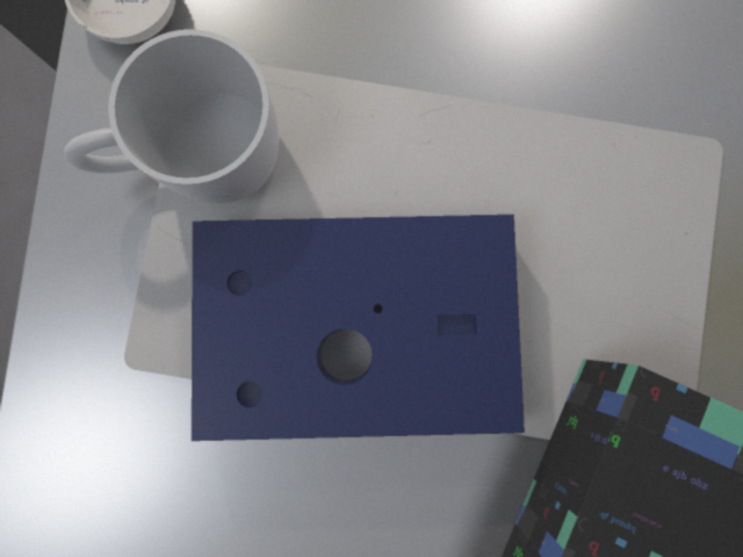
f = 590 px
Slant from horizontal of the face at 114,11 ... 0 deg
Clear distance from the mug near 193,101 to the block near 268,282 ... 0.5 inches
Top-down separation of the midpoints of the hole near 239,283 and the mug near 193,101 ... 3.6 inches
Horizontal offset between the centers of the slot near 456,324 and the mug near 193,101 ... 7.2 inches
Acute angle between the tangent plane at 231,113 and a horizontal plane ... 0 deg
